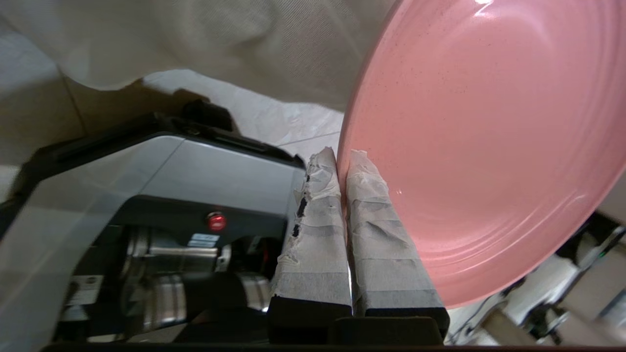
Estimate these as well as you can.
[request] distance camera the spot at (117, 135)
[inches] Tell me briefly.
[reply] Somewhere near 15.1 in.
[request] distance camera the plate seen at (479, 137)
[inches] Tell me briefly.
[reply] Somewhere near 6.8 in.
[request] distance camera the spot at (522, 267)
[inches] Tell me briefly.
[reply] Somewhere near 7.7 in.
[request] distance camera the spot at (257, 19)
[inches] Tell me briefly.
[reply] Somewhere near 6.2 in.
[request] distance camera the spot at (305, 134)
[inches] Tell me briefly.
[reply] Somewhere near 31.2 in.
